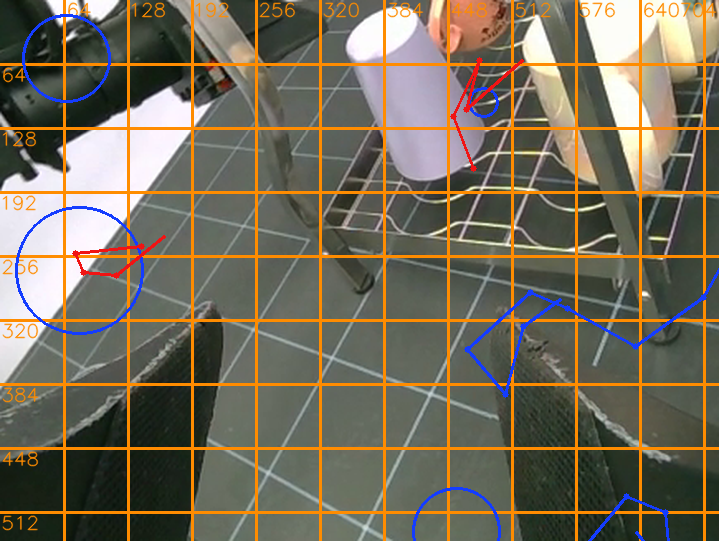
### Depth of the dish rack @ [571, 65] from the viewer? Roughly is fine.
~267 mm.

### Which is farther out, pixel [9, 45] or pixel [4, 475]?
Pixel [9, 45].

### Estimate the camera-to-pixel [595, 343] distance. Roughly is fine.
~464 mm.

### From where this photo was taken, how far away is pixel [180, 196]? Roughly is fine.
~830 mm.

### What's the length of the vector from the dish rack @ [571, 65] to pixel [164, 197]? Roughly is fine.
~678 mm.

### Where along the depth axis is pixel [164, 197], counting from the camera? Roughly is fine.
~850 mm.

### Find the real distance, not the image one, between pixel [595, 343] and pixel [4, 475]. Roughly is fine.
~452 mm.

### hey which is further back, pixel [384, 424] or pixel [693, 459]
Pixel [384, 424].

